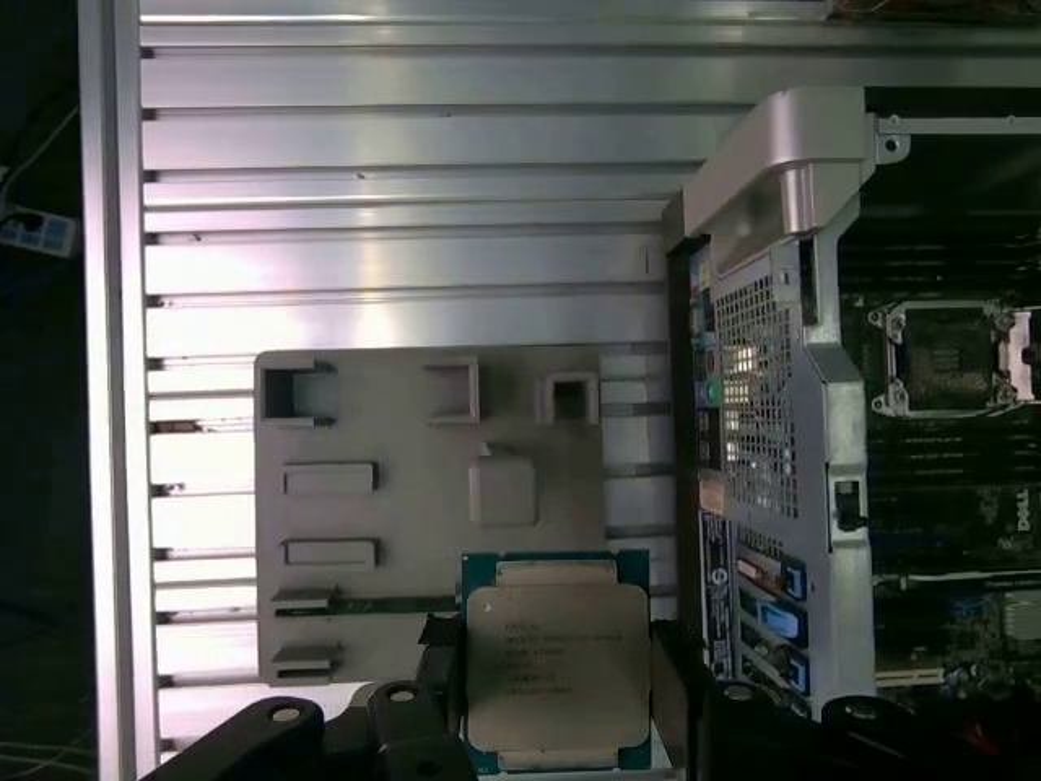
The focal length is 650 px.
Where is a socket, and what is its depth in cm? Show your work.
Position in the image: (56, 239)
Edge pixels: (37, 252), (45, 213)
Span in the image = √((45 - 37)² + (252 - 213)²) = 40 px
Actual span ≈ 7.2 cm
Distance = focal length × actual span / span in the image = 650 × 7.2 / 40 = 117.0 cm
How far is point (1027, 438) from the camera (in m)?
0.413
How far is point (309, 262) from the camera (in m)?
0.408
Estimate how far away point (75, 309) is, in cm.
118.1
